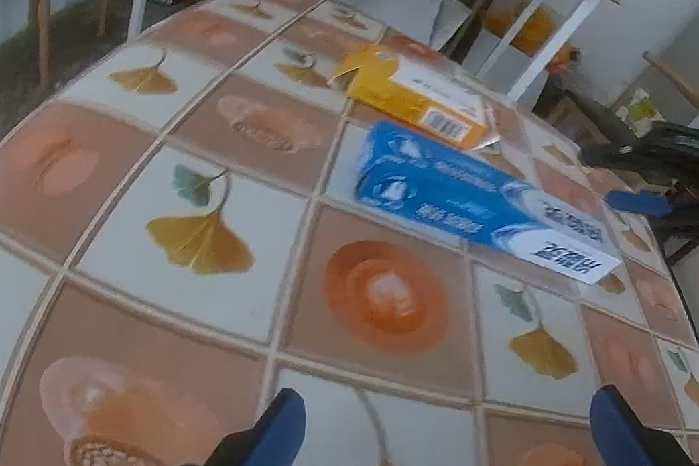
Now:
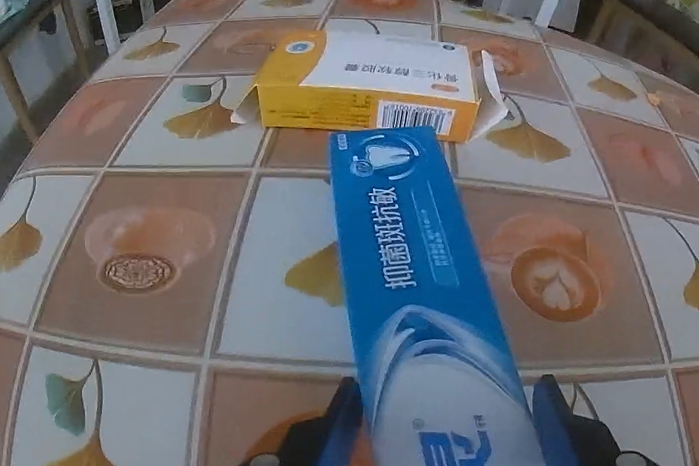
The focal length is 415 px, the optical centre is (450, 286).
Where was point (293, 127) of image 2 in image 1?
[367, 103]
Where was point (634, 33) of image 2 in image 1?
[582, 130]
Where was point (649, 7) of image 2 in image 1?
[598, 113]
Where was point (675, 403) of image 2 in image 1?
[581, 320]
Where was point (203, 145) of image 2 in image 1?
[305, 88]
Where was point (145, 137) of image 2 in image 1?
[261, 66]
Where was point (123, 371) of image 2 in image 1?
[248, 183]
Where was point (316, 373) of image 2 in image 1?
[384, 225]
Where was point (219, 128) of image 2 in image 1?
[315, 84]
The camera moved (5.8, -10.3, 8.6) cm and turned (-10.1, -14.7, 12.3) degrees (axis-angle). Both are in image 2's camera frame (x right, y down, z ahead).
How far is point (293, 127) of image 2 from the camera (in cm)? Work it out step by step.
Same point in image 1: (367, 103)
Lens distortion: too large to triangulate
Depth ≈ 19.7 cm
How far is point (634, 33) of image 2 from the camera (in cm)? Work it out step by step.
Same point in image 1: (582, 130)
Lens distortion: too large to triangulate
Depth ≈ 108.2 cm
